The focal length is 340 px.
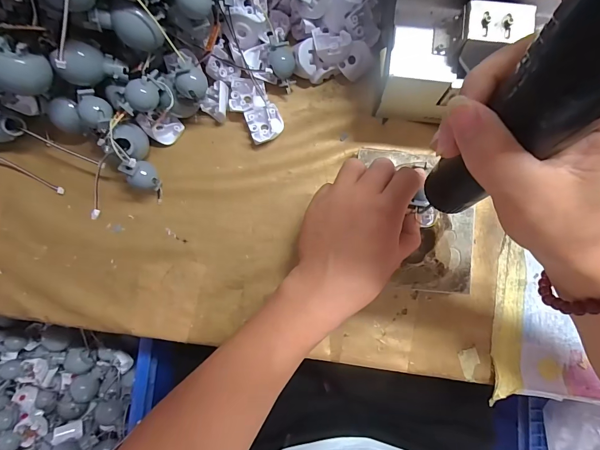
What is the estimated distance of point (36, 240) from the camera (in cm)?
33.8

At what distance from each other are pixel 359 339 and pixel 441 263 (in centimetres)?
9.8

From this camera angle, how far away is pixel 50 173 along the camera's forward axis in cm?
34.3

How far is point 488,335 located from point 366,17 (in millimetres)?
302

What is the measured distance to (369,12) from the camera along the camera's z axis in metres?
0.297

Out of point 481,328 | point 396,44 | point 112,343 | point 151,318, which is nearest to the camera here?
point 396,44

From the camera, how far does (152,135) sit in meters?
0.322

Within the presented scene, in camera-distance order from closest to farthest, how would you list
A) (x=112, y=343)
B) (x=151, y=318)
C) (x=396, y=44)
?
(x=396, y=44) < (x=151, y=318) < (x=112, y=343)

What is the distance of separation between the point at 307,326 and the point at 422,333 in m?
0.134

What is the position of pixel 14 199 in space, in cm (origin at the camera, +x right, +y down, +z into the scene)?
(-26.5, -2.4, 34.0)

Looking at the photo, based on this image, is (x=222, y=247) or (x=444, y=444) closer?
(x=222, y=247)

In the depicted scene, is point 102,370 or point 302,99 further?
point 102,370

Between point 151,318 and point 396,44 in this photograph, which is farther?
point 151,318

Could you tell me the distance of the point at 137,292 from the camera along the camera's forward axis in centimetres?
32.3

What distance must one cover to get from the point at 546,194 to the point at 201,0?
26.0 cm

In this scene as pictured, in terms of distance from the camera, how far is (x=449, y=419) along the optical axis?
1.176ft

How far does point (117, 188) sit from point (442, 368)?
338 millimetres

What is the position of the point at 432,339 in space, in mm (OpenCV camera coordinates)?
(118, 102, 294)

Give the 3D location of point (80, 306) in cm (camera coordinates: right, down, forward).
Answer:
(-19.8, 7.4, 32.7)

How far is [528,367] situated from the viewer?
28.2 cm

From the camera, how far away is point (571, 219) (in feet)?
0.429

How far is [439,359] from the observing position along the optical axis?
292mm

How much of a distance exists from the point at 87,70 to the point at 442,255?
32.6 cm
